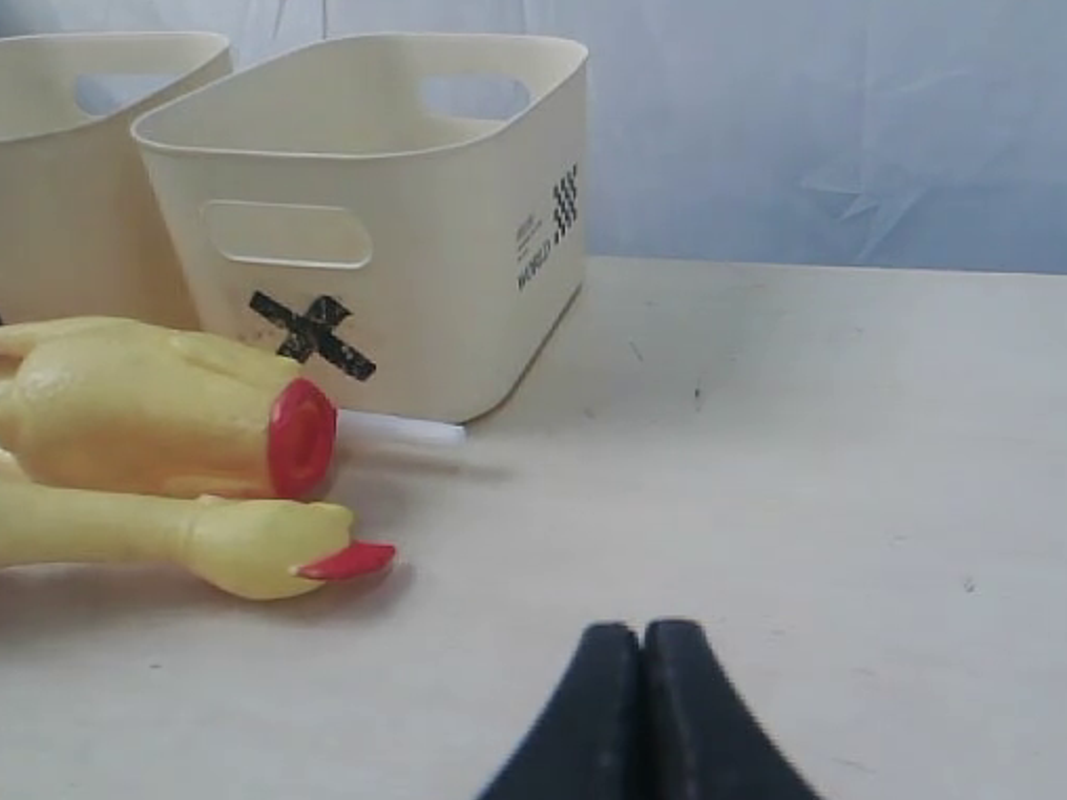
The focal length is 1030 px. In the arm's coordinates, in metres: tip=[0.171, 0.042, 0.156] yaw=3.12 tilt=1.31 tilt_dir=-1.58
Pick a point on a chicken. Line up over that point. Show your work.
Chicken: at (87, 402)
Where the gripper would land: below the picture
Offset right in the picture ≈ -0.218 m
Offset up in the picture ≈ 0.261 m
Picture right, in the arm's axes = (cos(yaw), sin(yaw)) = (cos(3.12), sin(3.12)) = (-1.000, 0.022)
Picture up, in the arm's axes = (-sin(yaw), cos(yaw)) = (-0.022, -1.000)
Move = offset right · picture right + offset up · picture up = -0.218 · (-1.000, 0.022) + 0.261 · (-0.022, -1.000) = (0.212, -0.266) m
New position = tip + move = (0.171, 0.042) + (0.212, -0.266) = (0.383, -0.224) m
Distance to move = √(0.212² + (-0.266)²) = 0.340 m
Already lined up (within 0.02 m)? 0.340 ≥ 0.02, so no
